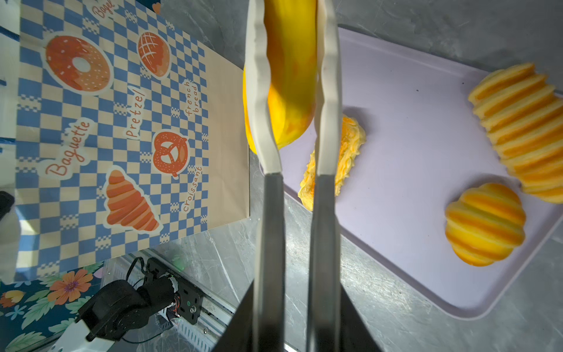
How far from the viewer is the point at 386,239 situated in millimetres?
290

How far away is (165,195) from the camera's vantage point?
24.8 cm

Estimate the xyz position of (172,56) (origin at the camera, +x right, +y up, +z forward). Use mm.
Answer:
(-169, 148, 272)

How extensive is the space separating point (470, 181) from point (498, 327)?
0.170 metres

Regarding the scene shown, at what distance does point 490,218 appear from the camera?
0.688ft

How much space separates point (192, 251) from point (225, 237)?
0.110 meters

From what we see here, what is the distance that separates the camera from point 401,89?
0.291 metres

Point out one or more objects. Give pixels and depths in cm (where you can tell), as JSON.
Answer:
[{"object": "smooth yellow-orange bread", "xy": [291, 76]}, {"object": "ridged long loaf", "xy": [524, 128], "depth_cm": 20.6}]

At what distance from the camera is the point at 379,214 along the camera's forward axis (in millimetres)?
295

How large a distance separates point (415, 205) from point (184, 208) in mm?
319

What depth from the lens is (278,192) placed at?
0.243 feet

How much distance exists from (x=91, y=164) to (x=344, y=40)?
1.208 ft

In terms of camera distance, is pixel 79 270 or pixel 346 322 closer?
pixel 346 322

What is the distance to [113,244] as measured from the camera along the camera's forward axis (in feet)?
0.659

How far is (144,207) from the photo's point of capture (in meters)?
0.226

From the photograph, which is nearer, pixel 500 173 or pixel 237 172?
pixel 500 173

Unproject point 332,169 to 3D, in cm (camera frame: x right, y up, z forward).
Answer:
(1.4, 0.0, 7.5)

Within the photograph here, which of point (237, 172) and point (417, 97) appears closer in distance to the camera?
point (417, 97)
